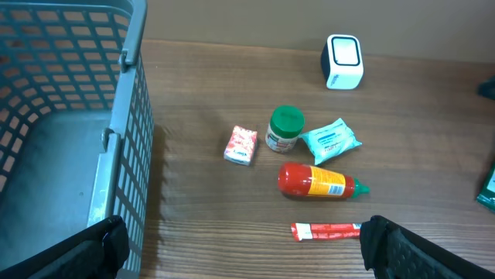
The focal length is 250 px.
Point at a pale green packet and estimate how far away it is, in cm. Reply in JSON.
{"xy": [330, 139], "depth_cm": 54.3}
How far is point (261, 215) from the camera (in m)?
0.47
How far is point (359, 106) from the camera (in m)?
0.65
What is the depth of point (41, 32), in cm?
38.5
